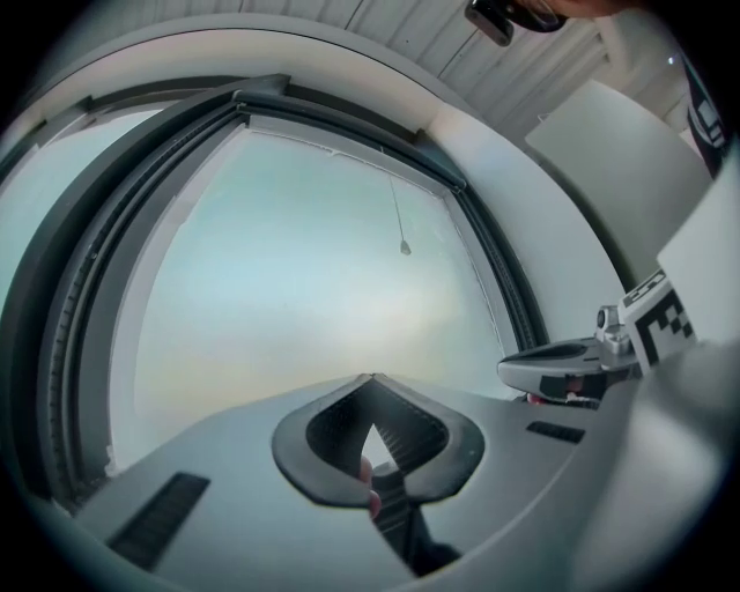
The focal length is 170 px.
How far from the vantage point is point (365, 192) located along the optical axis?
417 millimetres

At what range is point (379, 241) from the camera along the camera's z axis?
13.97 inches

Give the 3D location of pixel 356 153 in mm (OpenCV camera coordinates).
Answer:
(-43, -441, 465)

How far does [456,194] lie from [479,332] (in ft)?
1.755

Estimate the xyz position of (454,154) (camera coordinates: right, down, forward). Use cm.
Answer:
(42.6, -70.0, 69.5)

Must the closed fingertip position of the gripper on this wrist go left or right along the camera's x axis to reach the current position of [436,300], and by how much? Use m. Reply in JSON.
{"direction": "right", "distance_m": 0.132}

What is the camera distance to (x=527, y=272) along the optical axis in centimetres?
42.9

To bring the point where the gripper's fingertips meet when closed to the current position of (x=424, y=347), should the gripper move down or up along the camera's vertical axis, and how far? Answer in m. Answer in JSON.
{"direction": "down", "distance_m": 0.042}

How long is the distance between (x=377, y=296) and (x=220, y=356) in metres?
0.234

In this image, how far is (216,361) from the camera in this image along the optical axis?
0.490 ft

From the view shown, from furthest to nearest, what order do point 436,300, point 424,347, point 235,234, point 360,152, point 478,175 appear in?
point 478,175, point 360,152, point 436,300, point 424,347, point 235,234

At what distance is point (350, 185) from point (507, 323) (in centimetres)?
55.5

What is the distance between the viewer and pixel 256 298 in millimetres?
200

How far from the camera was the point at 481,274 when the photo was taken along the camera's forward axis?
0.492m

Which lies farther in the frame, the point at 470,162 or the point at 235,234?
the point at 470,162

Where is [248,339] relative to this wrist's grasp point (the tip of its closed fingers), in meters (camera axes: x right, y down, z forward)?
(-0.151, 0.001, 0.066)

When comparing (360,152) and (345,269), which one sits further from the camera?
(360,152)

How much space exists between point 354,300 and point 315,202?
8.51 inches

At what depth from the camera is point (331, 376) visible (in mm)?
202

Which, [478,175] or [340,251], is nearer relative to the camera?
[340,251]

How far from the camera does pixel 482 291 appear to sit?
47.8 cm

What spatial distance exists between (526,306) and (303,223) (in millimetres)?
582

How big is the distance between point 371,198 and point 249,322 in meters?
0.392

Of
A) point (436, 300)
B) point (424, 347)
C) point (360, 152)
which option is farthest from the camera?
point (360, 152)

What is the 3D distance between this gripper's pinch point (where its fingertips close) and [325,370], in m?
0.120

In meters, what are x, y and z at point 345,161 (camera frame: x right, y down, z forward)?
(-0.076, -0.396, 0.451)

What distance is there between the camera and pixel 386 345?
25.8 centimetres
